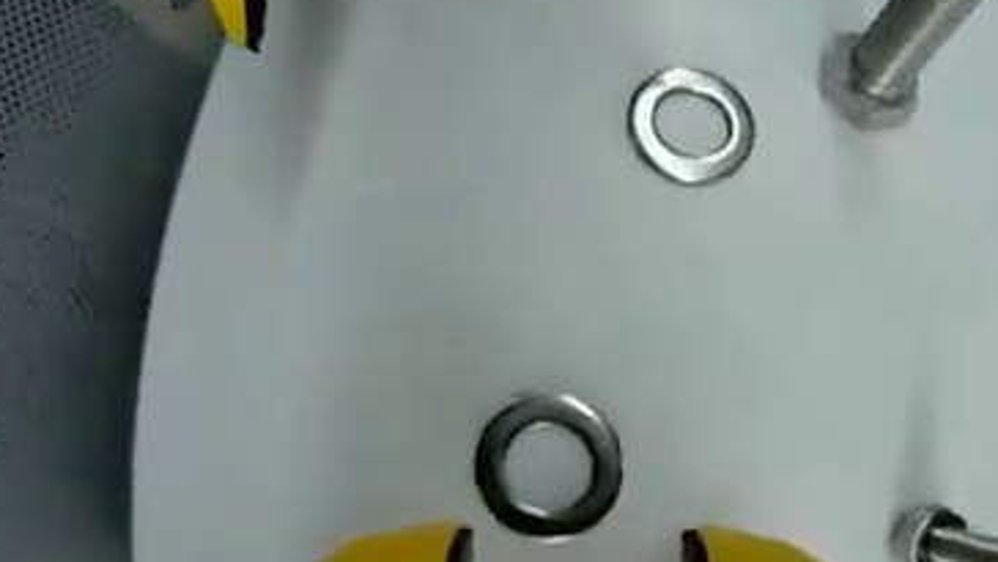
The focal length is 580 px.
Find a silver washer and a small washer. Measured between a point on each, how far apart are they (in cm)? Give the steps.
Silver washer: at (681, 80), depth ~ 15.8 cm
Small washer: at (541, 409), depth ~ 13.9 cm
Difference across the image ~ 9.7 cm
Depth difference = 15.8 - 13.9 = 1.9 cm
Straight-line distance = sqrt(difference across the image**2 + depth difference**2) = sqrt(9.7**2 + 1.9**2) = 9.9 cm
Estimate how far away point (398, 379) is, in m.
0.14
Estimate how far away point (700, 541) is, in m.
0.10
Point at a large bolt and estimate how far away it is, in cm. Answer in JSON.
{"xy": [870, 67], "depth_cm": 13.8}
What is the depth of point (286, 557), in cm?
13.2
